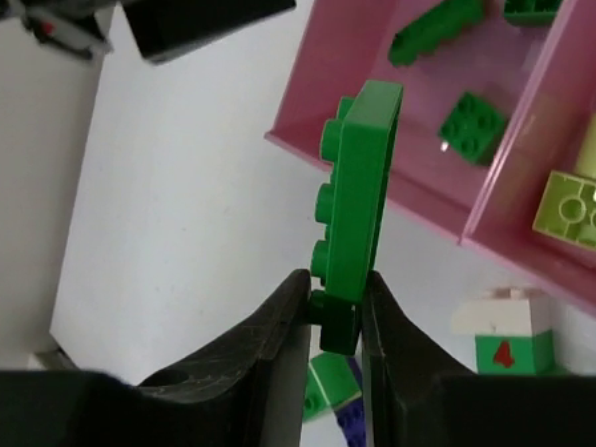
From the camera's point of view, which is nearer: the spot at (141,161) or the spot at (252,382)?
The spot at (252,382)
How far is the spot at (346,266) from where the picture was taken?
123 millimetres
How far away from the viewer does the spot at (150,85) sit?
569 millimetres
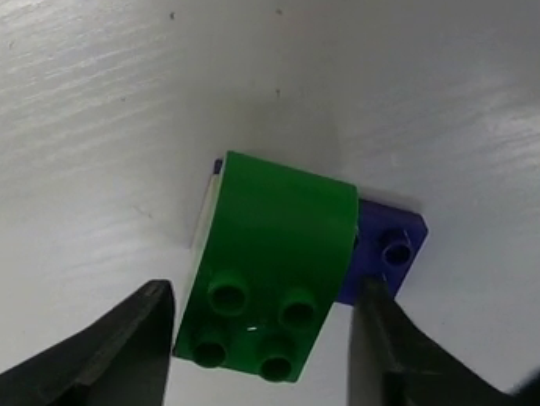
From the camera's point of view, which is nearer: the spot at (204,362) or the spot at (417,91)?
The spot at (204,362)
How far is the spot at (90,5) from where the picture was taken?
152 millimetres
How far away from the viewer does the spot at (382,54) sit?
160 millimetres
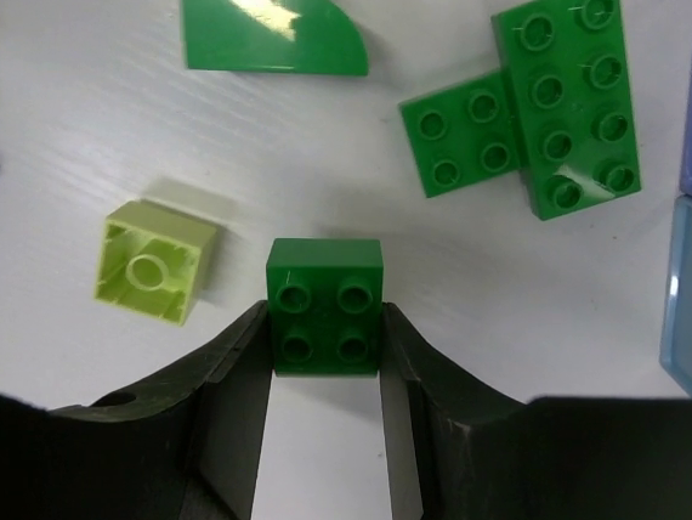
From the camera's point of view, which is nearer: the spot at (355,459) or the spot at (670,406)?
The spot at (670,406)
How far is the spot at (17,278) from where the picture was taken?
182 millimetres
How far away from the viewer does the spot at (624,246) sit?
173 millimetres
